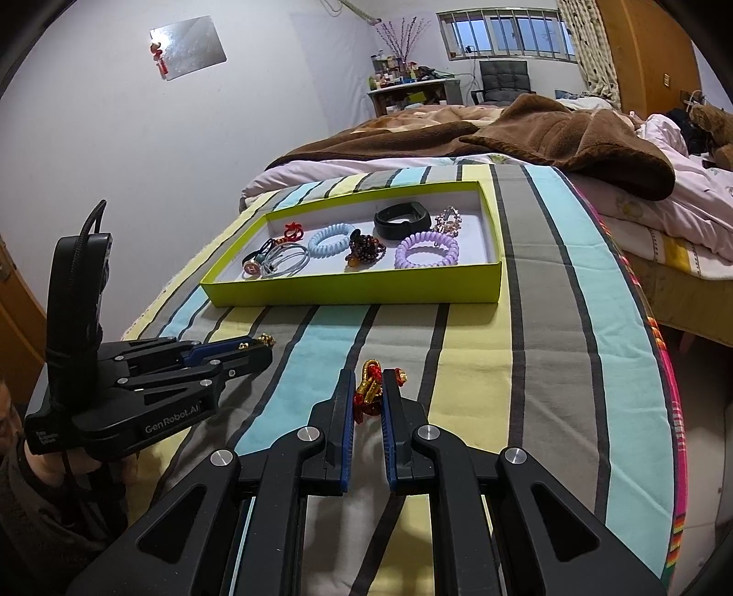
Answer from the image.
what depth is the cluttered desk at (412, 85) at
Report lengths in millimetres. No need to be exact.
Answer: ~1809mm
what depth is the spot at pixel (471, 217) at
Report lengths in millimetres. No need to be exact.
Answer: ~268mm
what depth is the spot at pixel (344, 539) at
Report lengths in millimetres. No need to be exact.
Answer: ~99mm
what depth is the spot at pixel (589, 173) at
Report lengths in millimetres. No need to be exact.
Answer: ~363mm
